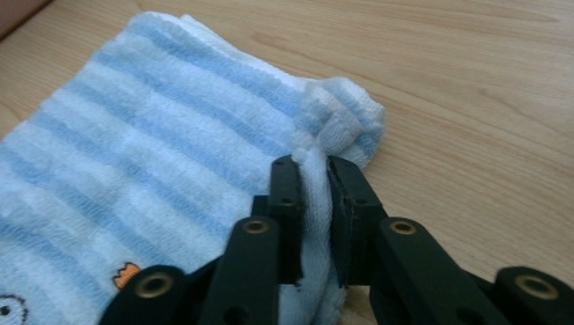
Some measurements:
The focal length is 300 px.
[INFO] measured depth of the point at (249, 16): 6.7 in
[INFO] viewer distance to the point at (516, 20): 5.8 in
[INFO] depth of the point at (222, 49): 5.0 in
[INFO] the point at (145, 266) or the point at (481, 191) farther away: the point at (481, 191)
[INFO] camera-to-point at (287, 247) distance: 2.9 in
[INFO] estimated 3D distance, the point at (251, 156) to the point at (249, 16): 4.5 in
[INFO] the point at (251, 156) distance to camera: 3.7 in
